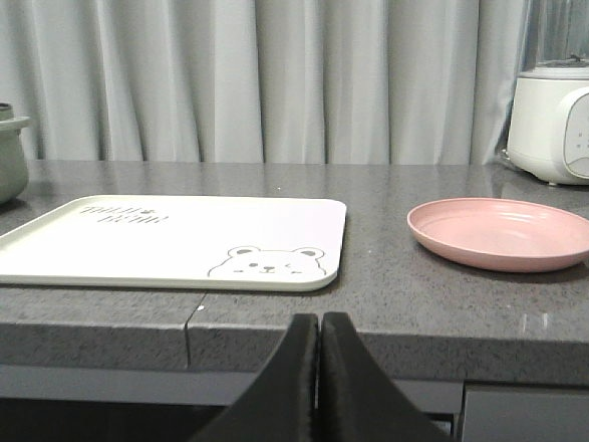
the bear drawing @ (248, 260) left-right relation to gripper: Left
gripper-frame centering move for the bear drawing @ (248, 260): 0.068 metres left / 0.146 metres down
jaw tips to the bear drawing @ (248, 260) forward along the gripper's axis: 0.362 metres
